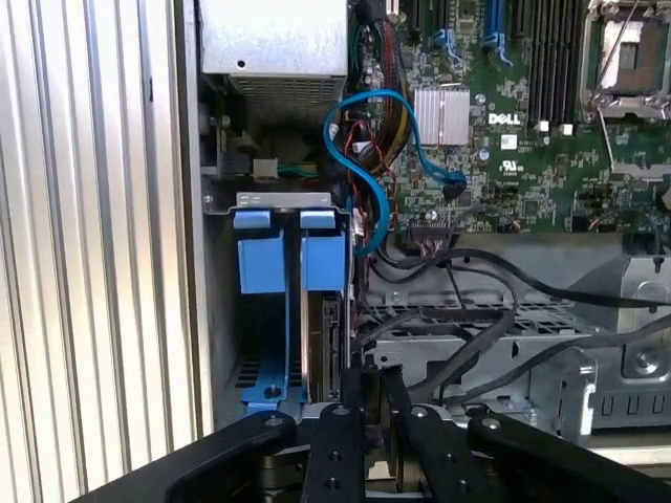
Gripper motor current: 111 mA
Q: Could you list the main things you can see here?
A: Open computer case, circuit board, cables, blue brackets, metal box, black gripper, ridged metal surface
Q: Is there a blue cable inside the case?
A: Yes, there is.
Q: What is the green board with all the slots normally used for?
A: It is a motherboard, which connects a computer's parts so they can work together.
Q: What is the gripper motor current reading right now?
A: The gripper motor current reads 111 mA.
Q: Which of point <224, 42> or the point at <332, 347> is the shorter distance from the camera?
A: point <224, 42>
